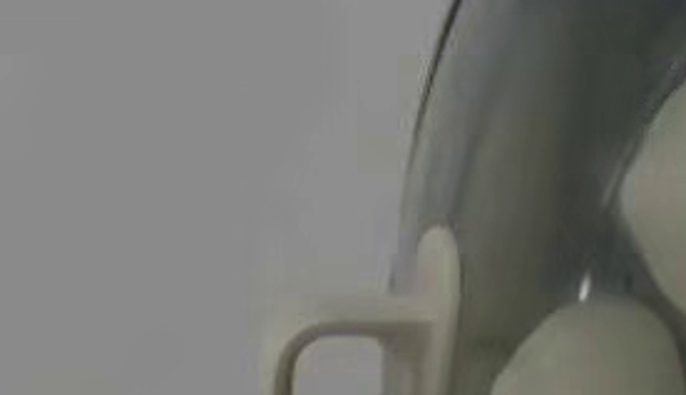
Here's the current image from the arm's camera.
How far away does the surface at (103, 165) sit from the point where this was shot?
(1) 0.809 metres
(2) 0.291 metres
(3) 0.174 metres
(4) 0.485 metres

(4) 0.485 metres

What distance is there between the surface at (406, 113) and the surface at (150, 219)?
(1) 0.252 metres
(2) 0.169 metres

(2) 0.169 metres

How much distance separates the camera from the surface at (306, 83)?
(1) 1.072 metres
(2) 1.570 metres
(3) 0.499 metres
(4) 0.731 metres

(3) 0.499 metres

